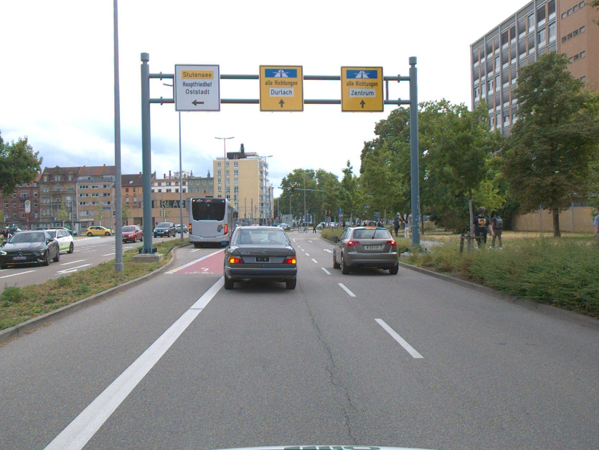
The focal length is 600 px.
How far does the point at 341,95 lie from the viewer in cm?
2415

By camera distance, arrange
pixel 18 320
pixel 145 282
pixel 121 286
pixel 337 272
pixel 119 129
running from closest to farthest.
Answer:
pixel 18 320, pixel 121 286, pixel 145 282, pixel 119 129, pixel 337 272

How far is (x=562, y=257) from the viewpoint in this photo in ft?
35.3

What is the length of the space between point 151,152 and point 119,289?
36.4ft

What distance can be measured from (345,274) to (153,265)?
6832mm

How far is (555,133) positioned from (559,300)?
2860 centimetres

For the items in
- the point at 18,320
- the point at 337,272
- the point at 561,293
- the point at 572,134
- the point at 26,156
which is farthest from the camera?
the point at 26,156

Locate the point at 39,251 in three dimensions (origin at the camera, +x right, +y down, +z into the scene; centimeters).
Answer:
(-1065, 103, 2482)

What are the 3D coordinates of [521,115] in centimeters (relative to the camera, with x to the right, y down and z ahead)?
(1482, -696, 4026)

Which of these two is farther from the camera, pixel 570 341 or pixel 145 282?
pixel 145 282

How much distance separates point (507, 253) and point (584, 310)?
11.6 feet

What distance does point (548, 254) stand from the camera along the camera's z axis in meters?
11.0

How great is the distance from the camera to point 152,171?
2342cm

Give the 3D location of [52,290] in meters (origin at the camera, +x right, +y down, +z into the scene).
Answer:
(-5.49, 1.39, 13.46)

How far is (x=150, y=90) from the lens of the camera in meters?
23.4

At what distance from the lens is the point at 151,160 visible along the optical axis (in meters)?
23.3

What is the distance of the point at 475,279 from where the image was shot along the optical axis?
1525 cm

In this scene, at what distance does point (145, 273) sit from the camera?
16.9 m

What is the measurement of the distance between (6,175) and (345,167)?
35445 mm

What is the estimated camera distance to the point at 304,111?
77.5ft

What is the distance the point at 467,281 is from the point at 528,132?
82.2 feet

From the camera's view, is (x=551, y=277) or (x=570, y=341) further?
(x=551, y=277)

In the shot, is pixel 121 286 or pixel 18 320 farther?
pixel 121 286
